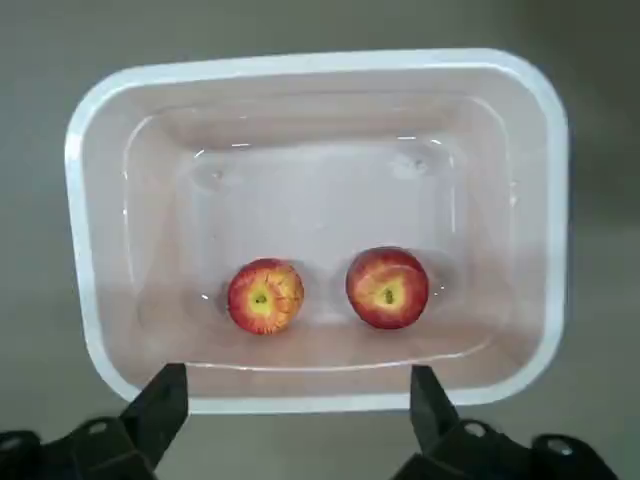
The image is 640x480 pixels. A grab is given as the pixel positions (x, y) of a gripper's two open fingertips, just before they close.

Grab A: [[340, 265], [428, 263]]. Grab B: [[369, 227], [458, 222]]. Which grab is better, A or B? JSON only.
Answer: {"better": "A", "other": "misses"}

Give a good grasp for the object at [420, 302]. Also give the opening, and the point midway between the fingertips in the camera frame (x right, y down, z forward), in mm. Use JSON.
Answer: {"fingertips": [[340, 284], [429, 273]], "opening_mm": 85, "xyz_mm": [60, 31, 368]}

